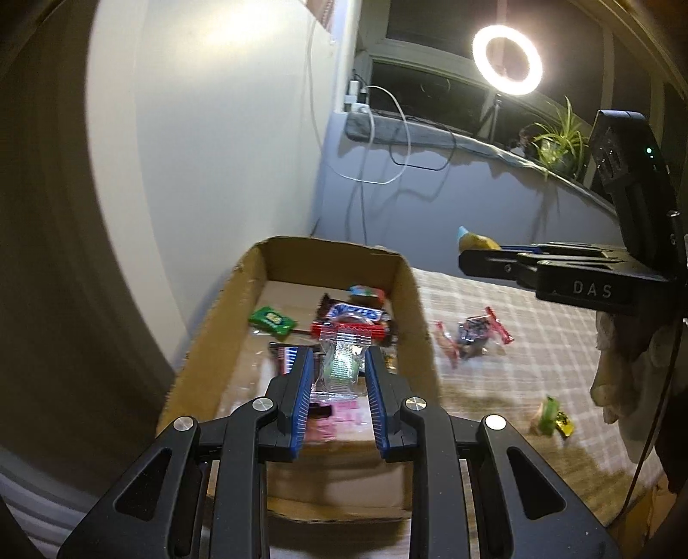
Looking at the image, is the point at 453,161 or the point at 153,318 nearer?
the point at 153,318

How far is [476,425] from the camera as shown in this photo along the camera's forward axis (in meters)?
0.07

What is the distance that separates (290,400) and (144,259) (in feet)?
0.40

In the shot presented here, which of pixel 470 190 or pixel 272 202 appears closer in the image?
pixel 272 202

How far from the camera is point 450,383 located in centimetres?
23.4

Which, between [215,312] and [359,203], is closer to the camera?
[215,312]

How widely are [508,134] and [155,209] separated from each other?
5.279 feet

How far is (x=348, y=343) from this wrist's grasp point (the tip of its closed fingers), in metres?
0.008

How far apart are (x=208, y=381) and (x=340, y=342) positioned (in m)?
0.12

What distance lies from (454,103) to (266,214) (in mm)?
1365

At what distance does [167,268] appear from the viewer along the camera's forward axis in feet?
0.53

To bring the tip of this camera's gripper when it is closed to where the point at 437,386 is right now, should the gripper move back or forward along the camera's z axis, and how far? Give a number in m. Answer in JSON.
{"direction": "forward", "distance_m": 0.033}

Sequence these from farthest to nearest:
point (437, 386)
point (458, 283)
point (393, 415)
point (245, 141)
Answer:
point (458, 283) > point (245, 141) > point (437, 386) > point (393, 415)

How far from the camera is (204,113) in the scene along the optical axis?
153mm

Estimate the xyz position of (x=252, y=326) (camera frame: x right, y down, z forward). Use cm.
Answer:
(-8.9, 4.2, 26.0)

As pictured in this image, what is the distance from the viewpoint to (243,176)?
25.6 centimetres

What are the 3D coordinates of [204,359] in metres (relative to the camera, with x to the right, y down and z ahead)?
(-0.100, 0.055, 0.172)

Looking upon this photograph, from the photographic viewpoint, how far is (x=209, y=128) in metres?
0.17

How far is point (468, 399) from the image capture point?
22.0 cm

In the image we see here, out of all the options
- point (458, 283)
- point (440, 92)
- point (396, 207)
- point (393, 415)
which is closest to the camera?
point (393, 415)

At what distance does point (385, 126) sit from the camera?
0.59 m

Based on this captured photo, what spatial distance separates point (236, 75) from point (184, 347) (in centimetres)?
24.4

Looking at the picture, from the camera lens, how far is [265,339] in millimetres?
251

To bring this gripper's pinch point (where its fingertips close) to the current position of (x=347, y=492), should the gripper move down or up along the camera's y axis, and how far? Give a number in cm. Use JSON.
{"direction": "down", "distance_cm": 11.2}

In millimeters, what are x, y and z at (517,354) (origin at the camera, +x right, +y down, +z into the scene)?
(224, 87, 268)

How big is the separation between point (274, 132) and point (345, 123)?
0.39 meters

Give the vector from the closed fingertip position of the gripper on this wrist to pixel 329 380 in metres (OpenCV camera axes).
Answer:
(-0.004, 0.010, -0.011)
